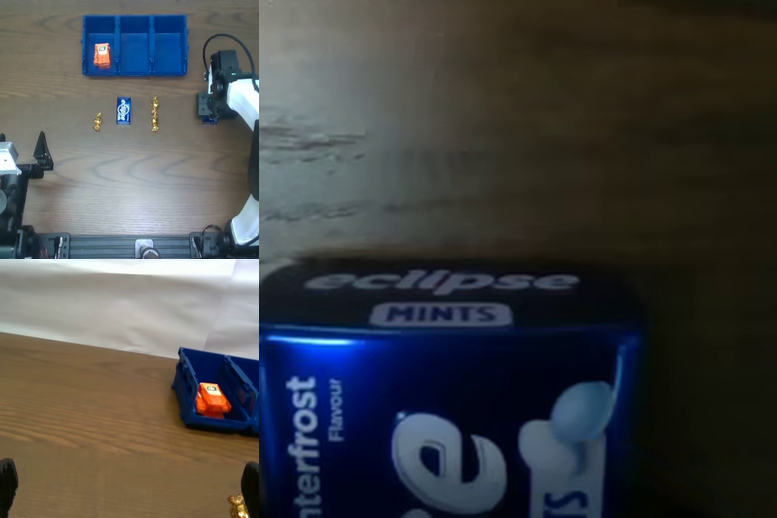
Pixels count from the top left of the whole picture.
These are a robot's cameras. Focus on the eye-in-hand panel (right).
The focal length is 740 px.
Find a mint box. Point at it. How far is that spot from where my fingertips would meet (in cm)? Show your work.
Where the fingertips would meet: at (471, 502), depth ≈ 9.9 cm
Mint box: at (447, 453), depth ≈ 7.0 cm
Ahead = object depth - fingertip depth = 7.0 - 9.9 = -2.9 cm
Right of the fingertips ≈ -0.2 cm
Down from the fingertips ≈ -1.3 cm
Total distance = sqrt(ahead^2 + right^2 + down^2) = sqrt((-2.9)^2 + (-0.2)^2 + (-1.3)^2) = 3.2 cm
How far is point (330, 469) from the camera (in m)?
0.071
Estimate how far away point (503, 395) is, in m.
0.069
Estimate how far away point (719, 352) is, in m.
0.092
